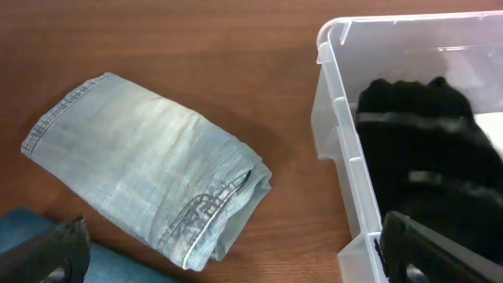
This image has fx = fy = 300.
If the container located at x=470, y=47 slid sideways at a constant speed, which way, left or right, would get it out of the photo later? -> left
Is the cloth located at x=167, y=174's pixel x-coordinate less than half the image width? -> yes
